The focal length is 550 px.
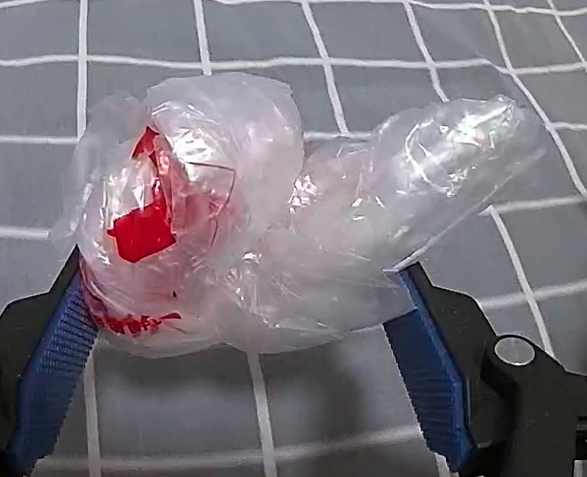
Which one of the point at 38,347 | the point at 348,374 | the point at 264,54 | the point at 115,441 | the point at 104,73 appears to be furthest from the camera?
the point at 264,54

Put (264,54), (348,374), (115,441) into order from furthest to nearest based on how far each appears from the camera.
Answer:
(264,54) > (348,374) > (115,441)

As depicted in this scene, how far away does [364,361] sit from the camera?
165 mm

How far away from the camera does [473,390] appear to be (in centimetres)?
7.8

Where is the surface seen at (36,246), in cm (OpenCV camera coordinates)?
(-8.0, 0.5, 15.8)

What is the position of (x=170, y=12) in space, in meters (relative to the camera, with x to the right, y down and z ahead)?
(-0.051, -0.094, 0.210)

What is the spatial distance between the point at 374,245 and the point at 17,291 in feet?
0.365

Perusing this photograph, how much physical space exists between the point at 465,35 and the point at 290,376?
0.175 meters

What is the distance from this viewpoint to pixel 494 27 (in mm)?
243

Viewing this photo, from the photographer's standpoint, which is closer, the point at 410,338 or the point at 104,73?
the point at 410,338

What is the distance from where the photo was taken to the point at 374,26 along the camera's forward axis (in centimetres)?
22.8

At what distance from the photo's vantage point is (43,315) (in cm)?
8.7

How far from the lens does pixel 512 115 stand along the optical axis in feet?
0.333

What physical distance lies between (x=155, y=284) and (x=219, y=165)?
0.94 inches

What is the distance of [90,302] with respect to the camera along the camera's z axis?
9.7 centimetres

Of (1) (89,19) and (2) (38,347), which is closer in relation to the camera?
(2) (38,347)

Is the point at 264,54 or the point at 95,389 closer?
the point at 95,389

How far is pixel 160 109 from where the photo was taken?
0.300 ft

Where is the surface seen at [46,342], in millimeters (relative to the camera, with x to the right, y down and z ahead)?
(-39, 18, 81)

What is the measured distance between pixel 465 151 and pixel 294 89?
0.119m

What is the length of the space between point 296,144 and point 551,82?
0.188 meters

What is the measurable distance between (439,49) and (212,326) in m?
0.183

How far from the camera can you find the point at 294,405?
155 mm
